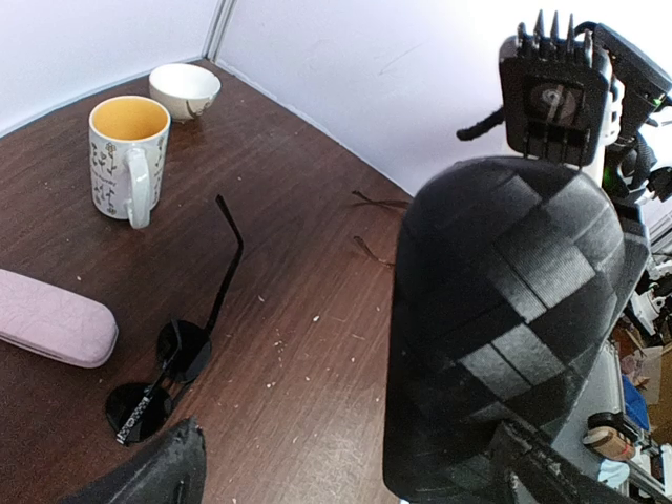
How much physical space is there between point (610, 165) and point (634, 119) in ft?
0.217

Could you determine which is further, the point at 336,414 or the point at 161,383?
the point at 336,414

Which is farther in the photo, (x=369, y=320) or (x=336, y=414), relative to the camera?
(x=369, y=320)

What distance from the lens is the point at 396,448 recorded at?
11.5 cm

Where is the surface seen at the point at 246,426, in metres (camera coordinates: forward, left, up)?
(0.302, 0.094, -0.155)

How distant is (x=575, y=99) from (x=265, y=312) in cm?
35.7

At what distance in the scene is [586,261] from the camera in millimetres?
65

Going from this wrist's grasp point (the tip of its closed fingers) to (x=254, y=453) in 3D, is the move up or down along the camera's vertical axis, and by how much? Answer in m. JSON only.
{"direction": "down", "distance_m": 0.124}

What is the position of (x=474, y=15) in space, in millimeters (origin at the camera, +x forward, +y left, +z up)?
(481, -223, 427)

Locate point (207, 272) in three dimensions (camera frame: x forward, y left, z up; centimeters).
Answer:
(37.9, 15.5, -1.1)

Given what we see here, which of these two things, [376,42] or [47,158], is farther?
[376,42]

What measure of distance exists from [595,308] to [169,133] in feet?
1.850

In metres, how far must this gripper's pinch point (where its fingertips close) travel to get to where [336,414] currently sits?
0.280

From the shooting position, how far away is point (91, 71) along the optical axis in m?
0.439

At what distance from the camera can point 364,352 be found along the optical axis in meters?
0.416

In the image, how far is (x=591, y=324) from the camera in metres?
0.070

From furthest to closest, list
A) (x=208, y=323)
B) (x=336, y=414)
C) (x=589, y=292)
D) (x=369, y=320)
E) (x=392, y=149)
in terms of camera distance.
(x=392, y=149)
(x=369, y=320)
(x=336, y=414)
(x=208, y=323)
(x=589, y=292)

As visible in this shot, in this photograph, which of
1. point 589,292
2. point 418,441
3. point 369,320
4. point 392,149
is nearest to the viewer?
point 589,292

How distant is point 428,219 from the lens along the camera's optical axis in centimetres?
7.9

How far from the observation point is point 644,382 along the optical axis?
2.074 metres

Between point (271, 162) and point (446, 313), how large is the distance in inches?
20.17

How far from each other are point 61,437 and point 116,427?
0.055 metres

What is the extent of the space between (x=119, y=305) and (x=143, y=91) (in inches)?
16.38

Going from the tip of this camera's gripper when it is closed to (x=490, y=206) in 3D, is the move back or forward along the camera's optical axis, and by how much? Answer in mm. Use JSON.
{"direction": "back", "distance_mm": 23}

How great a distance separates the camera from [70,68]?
15.49 inches

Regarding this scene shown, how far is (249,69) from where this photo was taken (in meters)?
0.708

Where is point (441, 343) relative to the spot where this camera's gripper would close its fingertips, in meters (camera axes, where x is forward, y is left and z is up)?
(-0.009, -0.023, 0.033)
